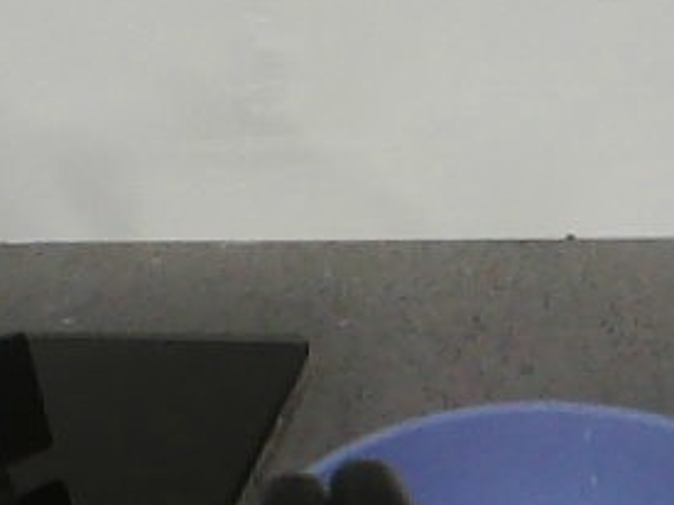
Find out if the point at (35, 163) is farther than 10 inches from the camera Answer: Yes
Estimate the true distance between the point at (162, 40) and the point at (542, 18). Use inches. Answer: Roughly 7 inches
Can you tell how far the point at (121, 18) is from the camera in inches? Answer: Roughly 23 inches
Compare the depth of the point at (518, 219) and the point at (461, 395); which is closer to the camera? Answer: The point at (461, 395)
distance from the point at (667, 234) to the point at (35, 163) in inches? Answer: Roughly 13 inches
How far away from the viewer does the point at (542, 18) sit in inches? Answer: Roughly 21 inches
For this image, is the point at (162, 40) less than 30 inches away from the camera? Answer: Yes
